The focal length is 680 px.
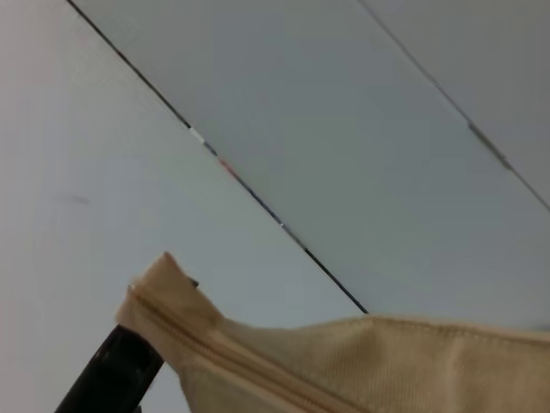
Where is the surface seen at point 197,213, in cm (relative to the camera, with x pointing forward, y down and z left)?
(85.4, 0.8, 9.6)

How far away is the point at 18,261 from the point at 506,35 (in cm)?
58.7

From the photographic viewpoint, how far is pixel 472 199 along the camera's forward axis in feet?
1.882

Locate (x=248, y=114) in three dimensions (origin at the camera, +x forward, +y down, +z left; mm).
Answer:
(740, -99, 29)

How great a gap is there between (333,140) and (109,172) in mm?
309

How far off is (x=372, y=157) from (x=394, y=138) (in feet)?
0.148

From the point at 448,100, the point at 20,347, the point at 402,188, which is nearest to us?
the point at 448,100

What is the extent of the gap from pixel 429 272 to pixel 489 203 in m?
0.156

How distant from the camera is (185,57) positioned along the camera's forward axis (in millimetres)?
751

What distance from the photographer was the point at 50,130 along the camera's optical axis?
821mm

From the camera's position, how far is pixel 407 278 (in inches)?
29.10

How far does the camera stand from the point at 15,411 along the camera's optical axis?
30.24 inches

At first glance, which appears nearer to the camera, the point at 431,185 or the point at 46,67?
the point at 431,185

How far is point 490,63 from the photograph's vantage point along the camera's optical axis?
1.529 ft

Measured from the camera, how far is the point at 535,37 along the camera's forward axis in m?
0.428

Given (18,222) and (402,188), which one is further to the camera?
(18,222)

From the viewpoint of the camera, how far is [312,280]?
880 mm

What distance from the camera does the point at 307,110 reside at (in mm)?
655

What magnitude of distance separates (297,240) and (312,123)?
9.46 inches

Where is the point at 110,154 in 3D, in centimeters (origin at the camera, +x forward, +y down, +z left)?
(83.6, -6.3, 19.8)

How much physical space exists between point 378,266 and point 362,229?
59mm

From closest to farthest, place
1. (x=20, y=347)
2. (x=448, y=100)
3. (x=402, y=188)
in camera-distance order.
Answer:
(x=448, y=100)
(x=402, y=188)
(x=20, y=347)

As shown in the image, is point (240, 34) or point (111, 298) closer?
point (240, 34)
